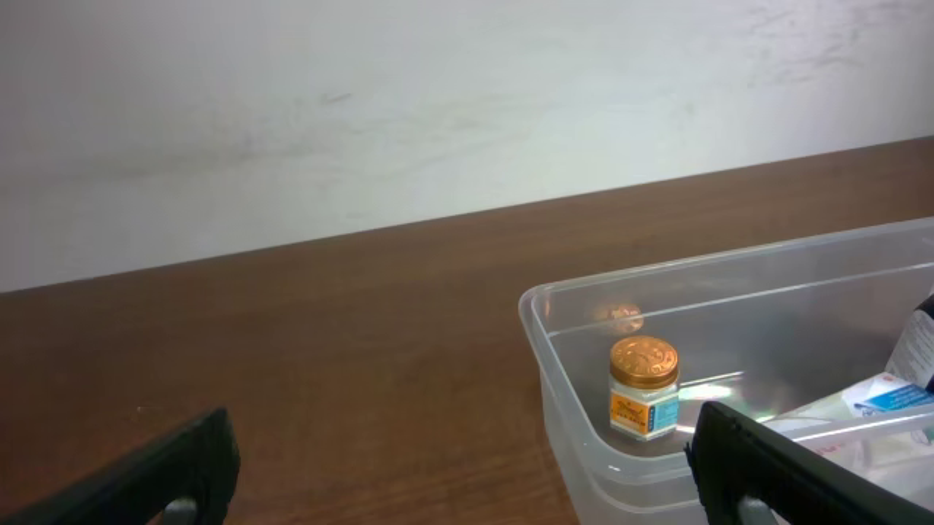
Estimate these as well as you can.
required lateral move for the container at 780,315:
right
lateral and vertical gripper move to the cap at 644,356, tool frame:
right by 10.5 centimeters, down by 10.2 centimeters
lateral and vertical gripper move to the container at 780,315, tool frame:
right by 20.9 centimeters, down by 9.8 centimeters
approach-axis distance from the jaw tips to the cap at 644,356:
15.9 centimeters
